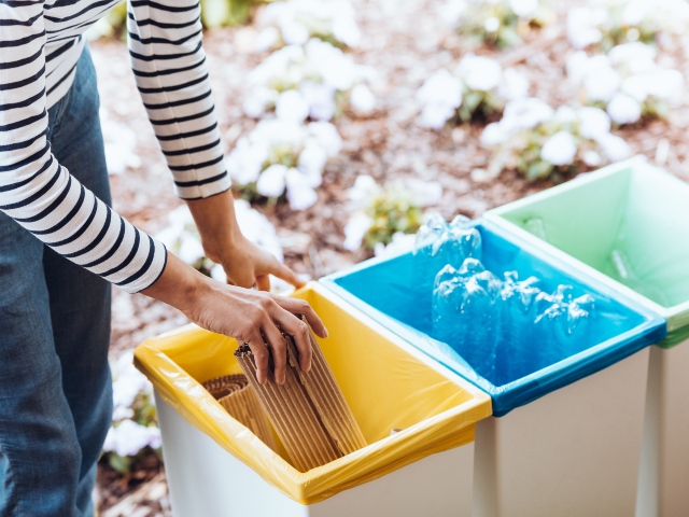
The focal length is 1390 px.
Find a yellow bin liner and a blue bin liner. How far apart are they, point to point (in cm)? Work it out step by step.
Yellow bin liner: pixel (361, 379), depth ≈ 172.2 cm
Blue bin liner: pixel (534, 357), depth ≈ 175.6 cm
Difference across the image ≈ 22.0 cm
Depth difference = 175.6 - 172.2 = 3.4 cm
Distance = √(difference across the image² + depth difference²) = √(22.0² + 3.4²) = 22.3 cm
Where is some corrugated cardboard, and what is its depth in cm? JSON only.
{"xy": [306, 409], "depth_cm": 154.3}
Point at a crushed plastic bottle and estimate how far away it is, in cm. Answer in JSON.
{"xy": [468, 313], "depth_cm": 170.5}
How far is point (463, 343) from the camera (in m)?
1.732
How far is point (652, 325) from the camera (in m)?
1.613
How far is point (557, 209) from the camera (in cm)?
192.7
